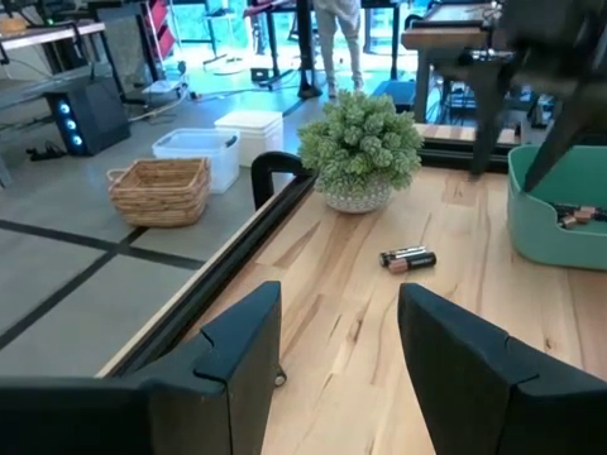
The spot at pixel <99, 206> is at a depth of 240 centimeters.
The distance from the camera to the spot at pixel <159, 221> is 212 centimeters.
Of the pair the spot at pixel <423, 201> and the spot at pixel <549, 42>, the one farther out is the spot at pixel <423, 201>.
Comparing the spot at pixel <447, 42> with the spot at pixel <96, 91>, the nearer to the camera is the spot at pixel <447, 42>.
The spot at pixel <111, 58> is at a depth of 347 centimeters.
Measured point to point, the spot at pixel <159, 221> and the spot at pixel <447, 42> are 158 centimeters apart.
